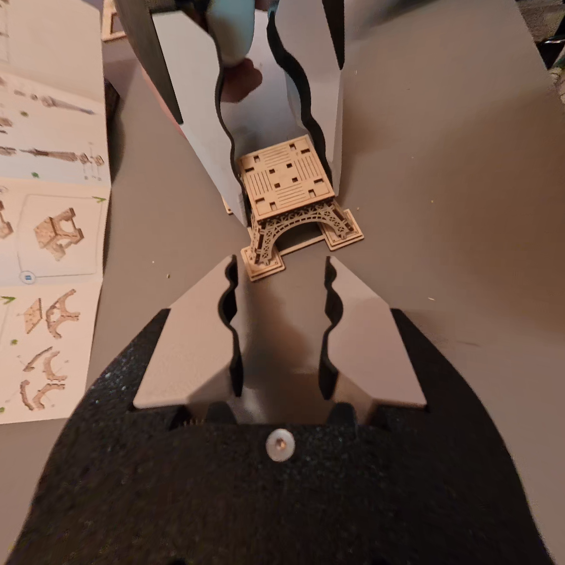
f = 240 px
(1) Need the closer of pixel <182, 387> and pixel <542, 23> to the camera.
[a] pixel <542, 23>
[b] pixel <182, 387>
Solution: [b] pixel <182, 387>
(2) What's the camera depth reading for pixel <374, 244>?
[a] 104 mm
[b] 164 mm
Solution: [b] 164 mm
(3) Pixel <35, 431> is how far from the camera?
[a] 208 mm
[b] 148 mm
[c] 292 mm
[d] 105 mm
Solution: [b] 148 mm
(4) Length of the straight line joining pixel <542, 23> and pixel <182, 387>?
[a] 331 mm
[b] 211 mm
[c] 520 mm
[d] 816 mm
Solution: [c] 520 mm
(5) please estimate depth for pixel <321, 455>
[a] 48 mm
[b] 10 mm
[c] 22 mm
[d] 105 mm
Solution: [a] 48 mm
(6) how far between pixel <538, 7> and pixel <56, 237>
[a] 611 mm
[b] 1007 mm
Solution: [a] 611 mm
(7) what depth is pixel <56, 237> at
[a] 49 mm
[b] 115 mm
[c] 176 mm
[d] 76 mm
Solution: [c] 176 mm
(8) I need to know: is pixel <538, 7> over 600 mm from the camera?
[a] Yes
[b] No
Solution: [b] No
